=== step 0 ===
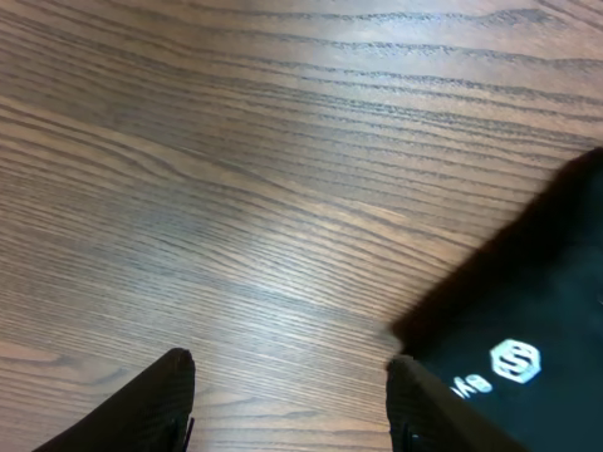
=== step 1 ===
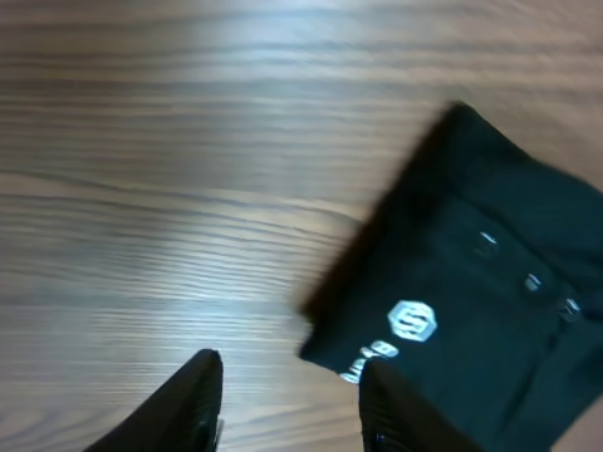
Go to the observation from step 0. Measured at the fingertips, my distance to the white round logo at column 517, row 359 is 195 mm.
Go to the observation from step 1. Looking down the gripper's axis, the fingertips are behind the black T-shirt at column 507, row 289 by 126 mm.
